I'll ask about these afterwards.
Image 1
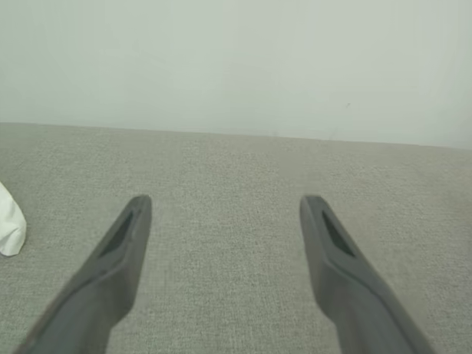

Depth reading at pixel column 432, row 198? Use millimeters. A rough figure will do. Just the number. 372
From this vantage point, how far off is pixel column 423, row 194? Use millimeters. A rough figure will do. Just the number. 375
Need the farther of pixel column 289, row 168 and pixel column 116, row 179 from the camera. pixel column 289, row 168
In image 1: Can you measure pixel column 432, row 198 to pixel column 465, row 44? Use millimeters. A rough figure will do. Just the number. 359
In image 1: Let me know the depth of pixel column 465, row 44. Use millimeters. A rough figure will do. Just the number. 592
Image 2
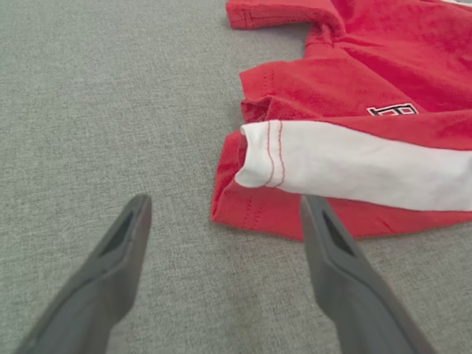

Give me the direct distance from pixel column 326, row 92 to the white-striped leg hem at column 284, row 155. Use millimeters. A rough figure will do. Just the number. 70
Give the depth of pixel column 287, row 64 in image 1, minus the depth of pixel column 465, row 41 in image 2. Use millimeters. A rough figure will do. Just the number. 336
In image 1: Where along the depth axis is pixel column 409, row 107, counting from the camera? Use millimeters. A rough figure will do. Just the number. 642
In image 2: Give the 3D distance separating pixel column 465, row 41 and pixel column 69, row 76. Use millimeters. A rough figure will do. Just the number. 246
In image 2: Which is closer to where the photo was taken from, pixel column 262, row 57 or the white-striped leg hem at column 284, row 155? white-striped leg hem at column 284, row 155
